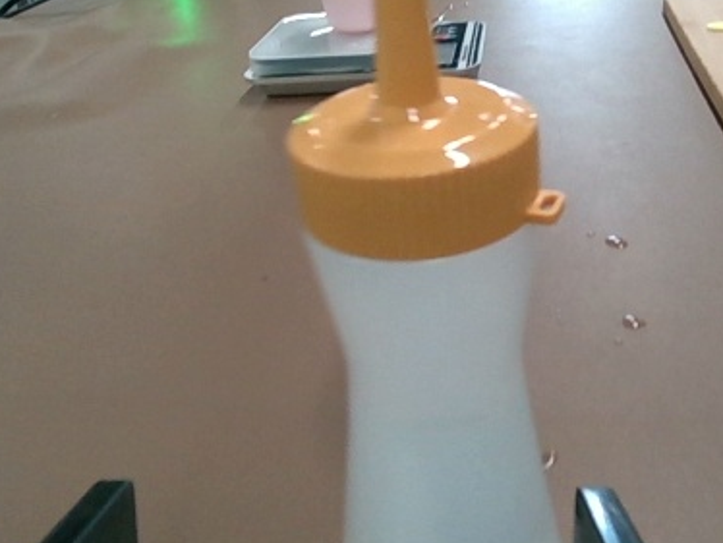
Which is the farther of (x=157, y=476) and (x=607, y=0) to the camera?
(x=607, y=0)

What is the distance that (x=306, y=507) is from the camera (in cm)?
27.4

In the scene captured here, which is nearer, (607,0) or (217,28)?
(607,0)

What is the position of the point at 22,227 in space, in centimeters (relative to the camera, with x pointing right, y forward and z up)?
(-21.7, 49.4, 2.9)

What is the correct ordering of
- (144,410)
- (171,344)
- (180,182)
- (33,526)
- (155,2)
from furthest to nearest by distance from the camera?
(155,2) → (180,182) → (171,344) → (144,410) → (33,526)

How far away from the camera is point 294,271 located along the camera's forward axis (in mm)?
408

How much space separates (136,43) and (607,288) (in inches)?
26.78

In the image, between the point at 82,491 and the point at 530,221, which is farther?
the point at 82,491

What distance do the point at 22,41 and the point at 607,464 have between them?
890 millimetres

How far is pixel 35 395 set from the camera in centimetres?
34.8

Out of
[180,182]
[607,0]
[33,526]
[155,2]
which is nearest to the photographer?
[33,526]

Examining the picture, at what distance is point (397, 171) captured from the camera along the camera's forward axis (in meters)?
0.139

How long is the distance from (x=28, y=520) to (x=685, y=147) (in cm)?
42.2

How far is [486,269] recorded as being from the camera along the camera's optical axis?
0.156 m

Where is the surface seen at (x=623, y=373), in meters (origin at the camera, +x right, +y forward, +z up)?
(0.110, 0.309, -0.043)

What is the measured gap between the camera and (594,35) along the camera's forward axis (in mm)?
697

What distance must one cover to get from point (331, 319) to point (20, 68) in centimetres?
62.2

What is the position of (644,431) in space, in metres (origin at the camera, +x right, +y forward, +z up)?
(0.108, 0.281, -0.061)

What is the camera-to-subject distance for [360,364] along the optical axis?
17.0 centimetres

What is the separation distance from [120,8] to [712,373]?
94.6 cm

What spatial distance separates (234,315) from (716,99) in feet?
1.223

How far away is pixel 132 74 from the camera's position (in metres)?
0.753

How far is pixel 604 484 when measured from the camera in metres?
0.265
